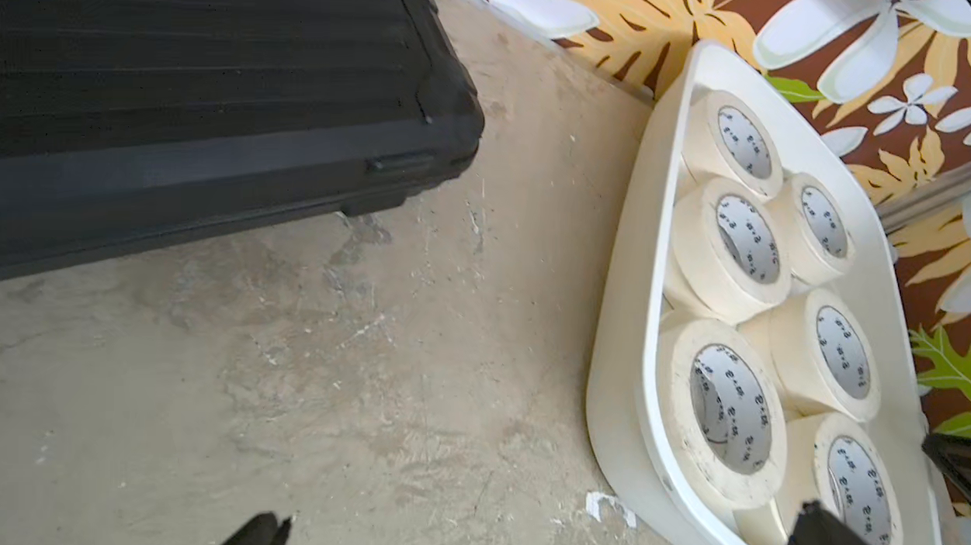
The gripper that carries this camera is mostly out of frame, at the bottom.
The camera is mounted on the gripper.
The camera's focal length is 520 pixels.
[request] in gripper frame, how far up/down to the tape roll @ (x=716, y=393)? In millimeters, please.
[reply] Down by 182 mm.
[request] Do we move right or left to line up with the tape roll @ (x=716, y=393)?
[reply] Right.
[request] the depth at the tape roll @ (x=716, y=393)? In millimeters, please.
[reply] 394 mm.
